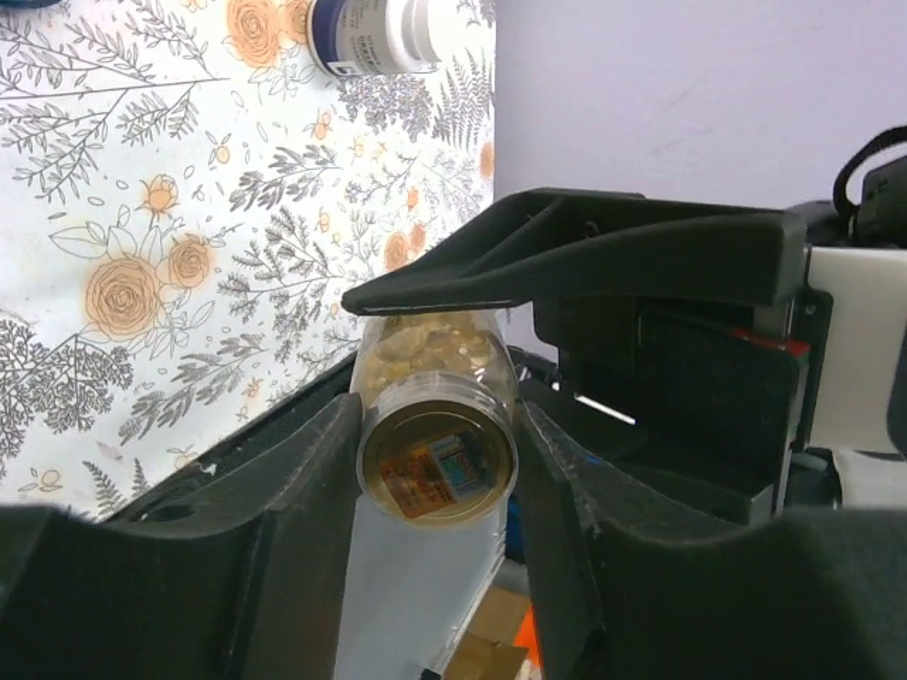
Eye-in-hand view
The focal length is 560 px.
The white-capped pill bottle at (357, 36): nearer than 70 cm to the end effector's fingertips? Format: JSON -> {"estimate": true}
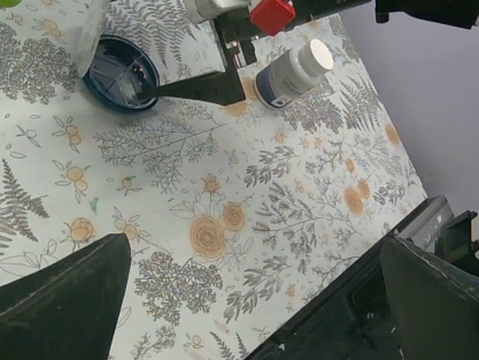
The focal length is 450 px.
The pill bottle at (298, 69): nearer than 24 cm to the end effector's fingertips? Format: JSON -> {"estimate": false}
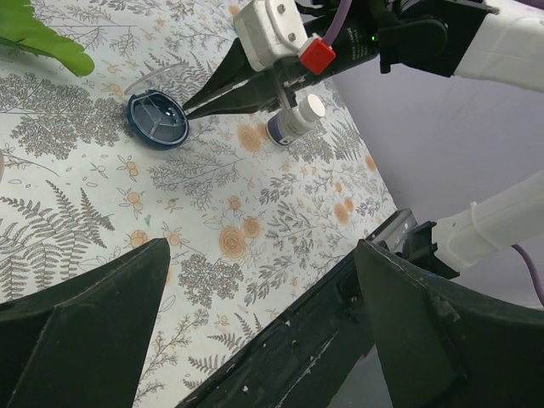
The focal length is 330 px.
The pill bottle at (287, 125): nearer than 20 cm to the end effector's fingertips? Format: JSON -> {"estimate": false}
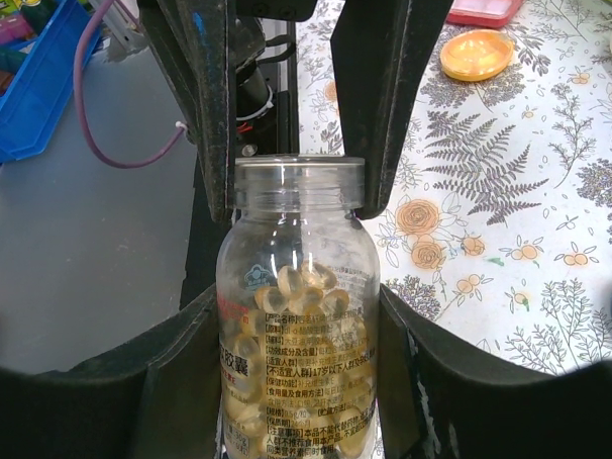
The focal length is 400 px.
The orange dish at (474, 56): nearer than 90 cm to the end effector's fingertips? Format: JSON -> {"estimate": true}
